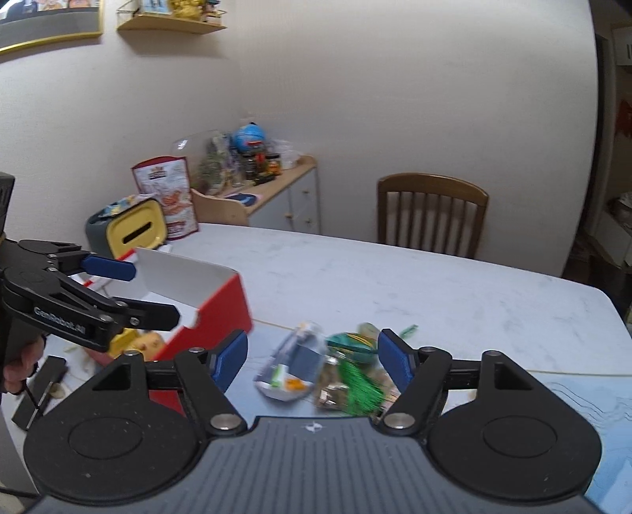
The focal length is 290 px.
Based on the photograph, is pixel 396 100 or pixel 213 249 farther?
pixel 396 100

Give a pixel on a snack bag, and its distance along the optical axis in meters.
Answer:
(166, 189), 0.698 meters

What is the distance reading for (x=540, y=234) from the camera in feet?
3.431

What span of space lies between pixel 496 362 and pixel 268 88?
1377 millimetres

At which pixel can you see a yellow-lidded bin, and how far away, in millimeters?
[136, 233], 635 millimeters

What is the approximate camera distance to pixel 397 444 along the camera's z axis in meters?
0.049

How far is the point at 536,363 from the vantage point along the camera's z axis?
0.343 meters

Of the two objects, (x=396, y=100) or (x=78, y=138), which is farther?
(x=396, y=100)

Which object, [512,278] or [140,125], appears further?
[140,125]

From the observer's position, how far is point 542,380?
0.314 m

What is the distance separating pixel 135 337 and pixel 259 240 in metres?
0.402

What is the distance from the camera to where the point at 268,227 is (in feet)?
3.089

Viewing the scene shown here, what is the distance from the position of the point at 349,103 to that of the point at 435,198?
52.5 cm

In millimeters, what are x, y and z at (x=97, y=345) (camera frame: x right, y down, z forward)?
(-115, 43, 122)

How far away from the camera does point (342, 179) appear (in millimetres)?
1280

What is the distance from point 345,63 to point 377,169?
0.478 m

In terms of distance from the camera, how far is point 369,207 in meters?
1.301

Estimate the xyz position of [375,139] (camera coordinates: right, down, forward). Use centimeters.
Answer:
(26.0, -51.7, 113.4)

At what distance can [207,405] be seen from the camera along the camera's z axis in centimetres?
6.1
